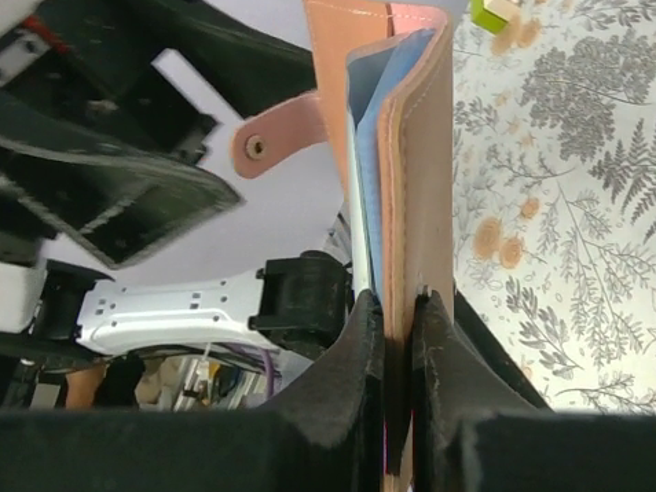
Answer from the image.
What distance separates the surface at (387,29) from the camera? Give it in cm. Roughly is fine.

It's roughly 17 centimeters from the lens.

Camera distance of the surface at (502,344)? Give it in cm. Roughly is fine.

It's roughly 45 centimeters from the lens.

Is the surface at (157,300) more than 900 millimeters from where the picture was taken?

No

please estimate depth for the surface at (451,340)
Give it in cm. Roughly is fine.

I'd estimate 11 centimeters.

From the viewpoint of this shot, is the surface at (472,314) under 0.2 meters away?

No

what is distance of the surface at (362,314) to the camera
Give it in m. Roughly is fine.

0.12 meters from the camera.

